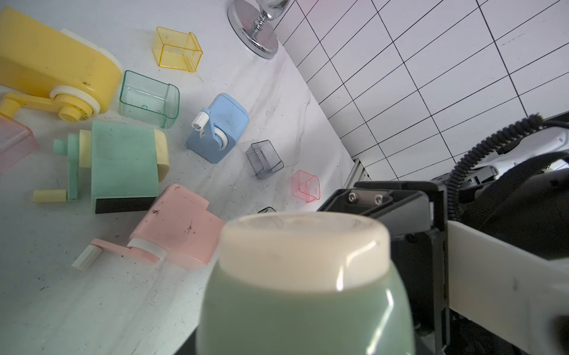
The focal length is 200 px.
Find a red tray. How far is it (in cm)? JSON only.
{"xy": [305, 190], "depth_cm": 47.0}
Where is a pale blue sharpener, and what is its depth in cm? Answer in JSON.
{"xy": [218, 127], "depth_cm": 26.1}
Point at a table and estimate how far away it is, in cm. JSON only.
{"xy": [92, 307], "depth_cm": 18.3}
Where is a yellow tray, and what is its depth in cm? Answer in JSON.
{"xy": [177, 49], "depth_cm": 31.0}
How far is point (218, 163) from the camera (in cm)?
33.0
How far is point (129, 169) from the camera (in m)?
0.194
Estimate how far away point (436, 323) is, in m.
0.119
